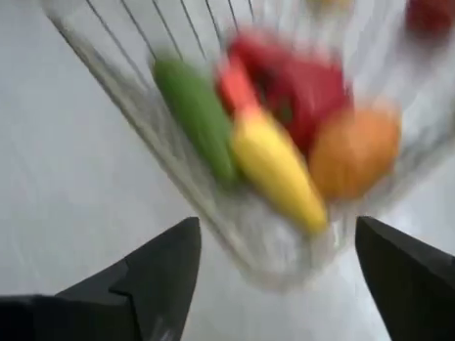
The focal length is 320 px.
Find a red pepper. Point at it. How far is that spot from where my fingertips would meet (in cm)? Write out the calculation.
Where the fingertips would meet: pixel (280, 232), depth ~ 10.9 cm
Red pepper: pixel (298, 79), depth ~ 28.5 cm
Forward = object depth - fingertip depth = 28.5 - 10.9 = 17.6 cm
Right of the fingertips ~ 3.3 cm
Down from the fingertips ~ -10.7 cm
Distance = sqrt(forward**2 + right**2 + down**2) = sqrt(17.6**2 + 3.3**2 + (-10.7)**2) = 20.9 cm
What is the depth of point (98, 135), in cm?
36.7
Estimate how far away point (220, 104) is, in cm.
30.8
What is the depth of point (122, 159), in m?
0.352
